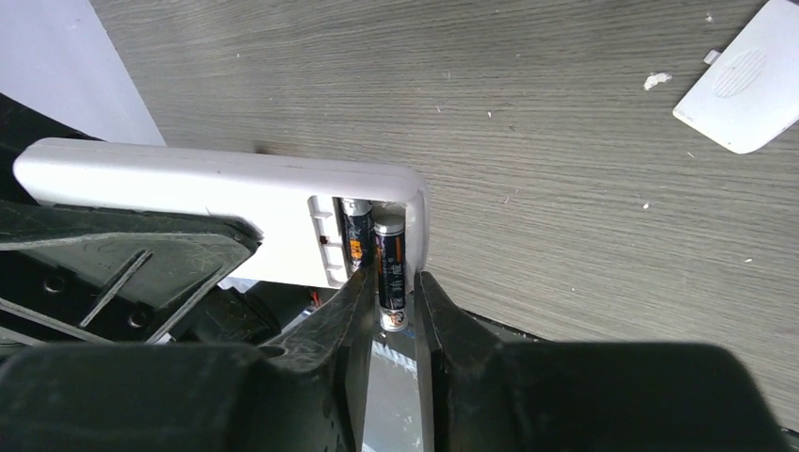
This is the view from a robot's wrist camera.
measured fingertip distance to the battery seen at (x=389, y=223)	1.2 in
